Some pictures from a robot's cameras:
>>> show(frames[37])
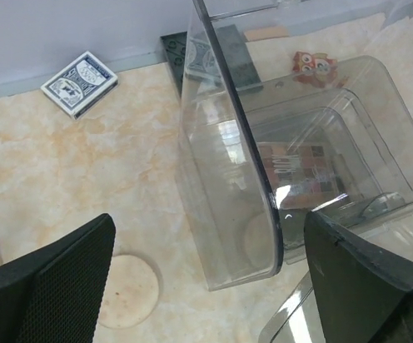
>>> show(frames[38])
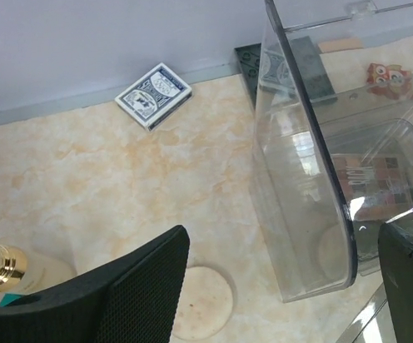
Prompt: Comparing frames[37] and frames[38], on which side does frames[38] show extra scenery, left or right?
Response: left

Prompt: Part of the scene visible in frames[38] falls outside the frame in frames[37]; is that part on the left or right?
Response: left

